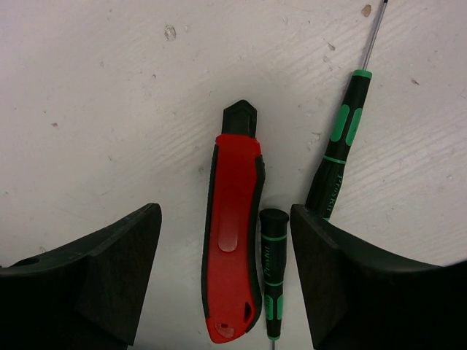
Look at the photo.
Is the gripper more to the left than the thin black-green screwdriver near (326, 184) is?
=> Yep.
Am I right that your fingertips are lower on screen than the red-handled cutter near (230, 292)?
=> Nope.
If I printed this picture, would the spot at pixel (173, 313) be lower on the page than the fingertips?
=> Yep.
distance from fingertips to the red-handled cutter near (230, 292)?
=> About 58 millimetres.
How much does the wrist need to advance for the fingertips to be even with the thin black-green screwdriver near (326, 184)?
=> About 15 millimetres.
